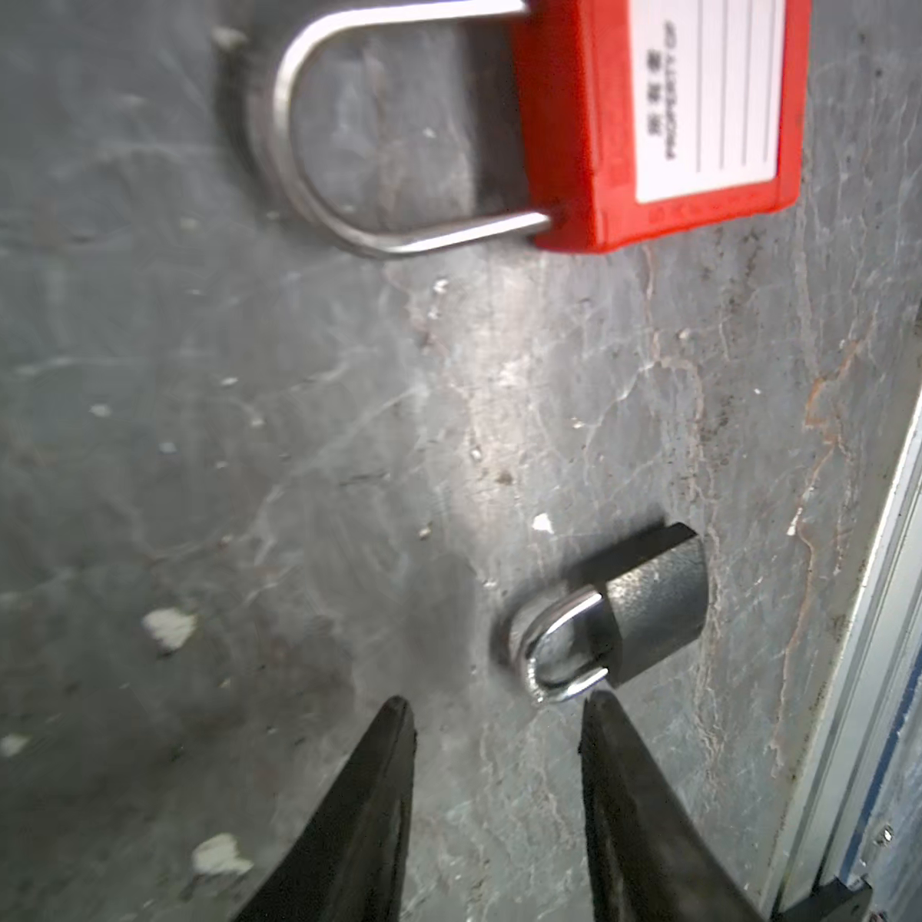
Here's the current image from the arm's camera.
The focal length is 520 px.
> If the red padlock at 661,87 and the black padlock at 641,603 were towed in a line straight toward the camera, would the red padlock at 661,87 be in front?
yes
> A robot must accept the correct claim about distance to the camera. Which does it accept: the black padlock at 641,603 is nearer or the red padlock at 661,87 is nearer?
the red padlock is nearer
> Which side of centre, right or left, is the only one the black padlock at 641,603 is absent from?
left
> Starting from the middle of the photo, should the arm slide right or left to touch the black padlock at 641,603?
right
